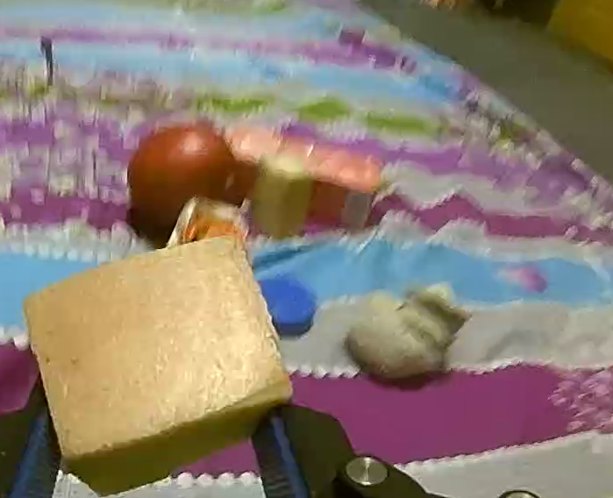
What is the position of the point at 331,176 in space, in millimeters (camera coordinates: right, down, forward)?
(19, -52, 393)

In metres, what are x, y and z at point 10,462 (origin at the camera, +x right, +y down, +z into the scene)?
(-0.044, 0.034, 0.070)

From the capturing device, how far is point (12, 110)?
42.5 cm

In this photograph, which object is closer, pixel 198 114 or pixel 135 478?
pixel 135 478

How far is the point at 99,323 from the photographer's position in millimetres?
94

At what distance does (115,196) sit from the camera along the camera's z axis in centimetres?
35.7

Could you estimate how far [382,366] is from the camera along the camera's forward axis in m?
0.279

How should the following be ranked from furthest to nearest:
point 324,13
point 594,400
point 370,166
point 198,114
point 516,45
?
1. point 516,45
2. point 324,13
3. point 198,114
4. point 370,166
5. point 594,400

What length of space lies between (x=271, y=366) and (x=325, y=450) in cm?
1.9

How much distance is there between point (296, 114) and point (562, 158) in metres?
0.347

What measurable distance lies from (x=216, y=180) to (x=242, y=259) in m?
0.226

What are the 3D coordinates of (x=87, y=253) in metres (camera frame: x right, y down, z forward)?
(-0.129, 0.003, 0.301)

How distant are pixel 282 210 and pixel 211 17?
1.888 feet

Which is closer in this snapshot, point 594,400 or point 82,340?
point 82,340

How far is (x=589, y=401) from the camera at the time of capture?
304mm

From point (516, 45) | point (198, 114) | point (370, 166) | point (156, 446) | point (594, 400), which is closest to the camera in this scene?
point (156, 446)

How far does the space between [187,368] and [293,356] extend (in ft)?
0.629

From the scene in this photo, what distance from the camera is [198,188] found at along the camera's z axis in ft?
1.059

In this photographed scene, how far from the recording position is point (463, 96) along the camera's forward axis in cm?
71.3

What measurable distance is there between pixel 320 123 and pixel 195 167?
249 mm

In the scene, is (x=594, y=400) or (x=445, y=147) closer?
(x=594, y=400)

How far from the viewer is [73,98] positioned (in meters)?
0.468

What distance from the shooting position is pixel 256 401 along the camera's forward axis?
0.308 ft
